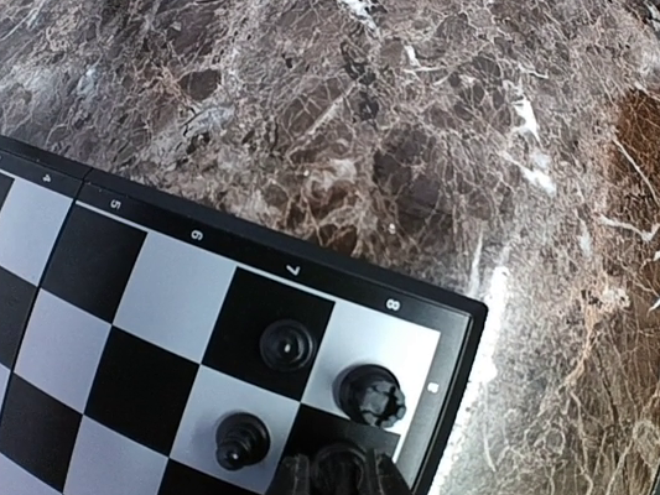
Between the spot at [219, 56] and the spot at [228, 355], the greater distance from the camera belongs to the spot at [219, 56].
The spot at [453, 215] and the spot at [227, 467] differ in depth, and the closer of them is the spot at [227, 467].
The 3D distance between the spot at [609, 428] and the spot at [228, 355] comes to 6 in.
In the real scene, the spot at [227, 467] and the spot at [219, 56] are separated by 6 in, point to point.
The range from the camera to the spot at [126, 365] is 5 in.
